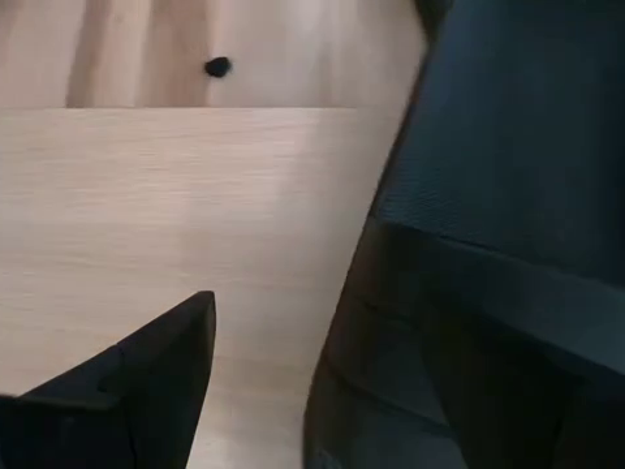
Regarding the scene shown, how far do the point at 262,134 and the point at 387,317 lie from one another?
0.353 ft

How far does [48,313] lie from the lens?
0.566 feet

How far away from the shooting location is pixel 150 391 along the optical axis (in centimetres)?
6.3

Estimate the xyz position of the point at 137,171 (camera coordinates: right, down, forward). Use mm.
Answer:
(-80, -29, 185)

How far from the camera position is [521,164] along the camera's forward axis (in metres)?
0.15

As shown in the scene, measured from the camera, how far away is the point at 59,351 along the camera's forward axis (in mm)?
170

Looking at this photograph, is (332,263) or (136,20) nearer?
(332,263)

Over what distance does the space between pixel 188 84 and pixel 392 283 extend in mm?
188

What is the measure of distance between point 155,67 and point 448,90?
177 mm

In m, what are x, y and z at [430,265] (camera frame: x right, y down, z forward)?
(0.031, 0.008, 0.116)

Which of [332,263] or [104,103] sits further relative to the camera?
[104,103]

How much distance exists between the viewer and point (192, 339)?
3.21 inches

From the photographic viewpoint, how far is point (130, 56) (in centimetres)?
24.7

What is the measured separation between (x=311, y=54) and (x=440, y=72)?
0.11m

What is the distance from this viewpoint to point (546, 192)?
0.15 metres

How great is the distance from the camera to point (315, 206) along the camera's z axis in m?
0.18

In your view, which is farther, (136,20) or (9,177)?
(136,20)

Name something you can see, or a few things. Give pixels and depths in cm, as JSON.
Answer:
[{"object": "shelf board", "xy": [145, 207], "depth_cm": 18.2}]
